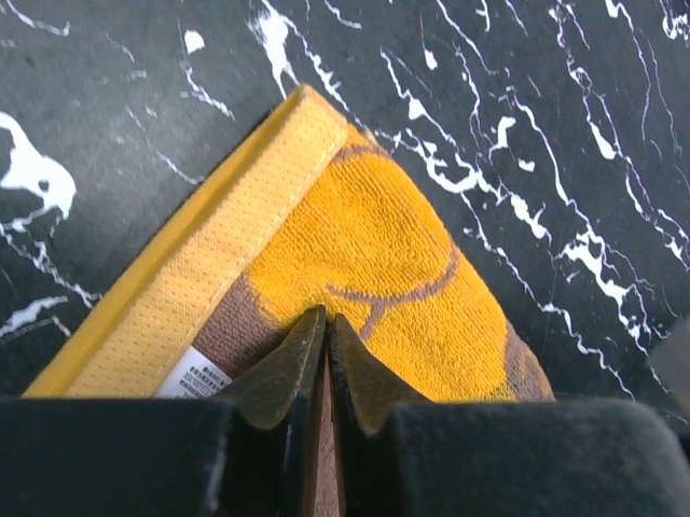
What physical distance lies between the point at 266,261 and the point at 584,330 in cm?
18.6

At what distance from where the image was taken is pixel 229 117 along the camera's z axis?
0.449 feet

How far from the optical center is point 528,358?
20.1cm

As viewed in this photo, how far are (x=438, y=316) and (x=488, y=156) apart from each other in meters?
0.07

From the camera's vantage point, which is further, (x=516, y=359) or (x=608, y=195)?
(x=608, y=195)

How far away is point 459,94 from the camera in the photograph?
0.615 feet

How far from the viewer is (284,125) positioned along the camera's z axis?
0.395 ft

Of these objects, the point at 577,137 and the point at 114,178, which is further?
the point at 577,137

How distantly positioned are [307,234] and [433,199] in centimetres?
6.5

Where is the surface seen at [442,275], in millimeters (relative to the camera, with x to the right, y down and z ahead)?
(34, 6, 166)

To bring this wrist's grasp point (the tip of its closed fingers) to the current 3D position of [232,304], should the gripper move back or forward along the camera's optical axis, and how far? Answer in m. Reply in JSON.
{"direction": "back", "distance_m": 0.024}

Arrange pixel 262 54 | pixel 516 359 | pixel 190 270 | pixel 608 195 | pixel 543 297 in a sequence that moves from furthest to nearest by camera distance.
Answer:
1. pixel 608 195
2. pixel 543 297
3. pixel 516 359
4. pixel 262 54
5. pixel 190 270

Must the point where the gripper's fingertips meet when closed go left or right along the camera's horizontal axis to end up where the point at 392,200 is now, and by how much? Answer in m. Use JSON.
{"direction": "right", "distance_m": 0.022}

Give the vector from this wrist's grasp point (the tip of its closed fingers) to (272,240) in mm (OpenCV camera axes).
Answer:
(-14, -25, -17)

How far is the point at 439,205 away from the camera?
0.18 metres

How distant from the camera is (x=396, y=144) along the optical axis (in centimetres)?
17.1

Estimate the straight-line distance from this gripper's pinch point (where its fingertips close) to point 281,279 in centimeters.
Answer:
2.3

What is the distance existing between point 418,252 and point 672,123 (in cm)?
22.8

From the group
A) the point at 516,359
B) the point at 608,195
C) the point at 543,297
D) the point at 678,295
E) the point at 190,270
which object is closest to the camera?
the point at 190,270

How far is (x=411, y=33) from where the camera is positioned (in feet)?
0.57

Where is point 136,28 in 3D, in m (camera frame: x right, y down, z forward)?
(-0.056, -0.062, 0.122)

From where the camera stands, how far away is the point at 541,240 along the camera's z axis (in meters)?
0.22

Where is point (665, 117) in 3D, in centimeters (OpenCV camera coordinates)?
(19.0, -8.3, 28.0)

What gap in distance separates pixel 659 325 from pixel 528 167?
0.501ft

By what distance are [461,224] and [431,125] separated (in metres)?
0.04

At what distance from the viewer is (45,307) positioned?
0.371 ft
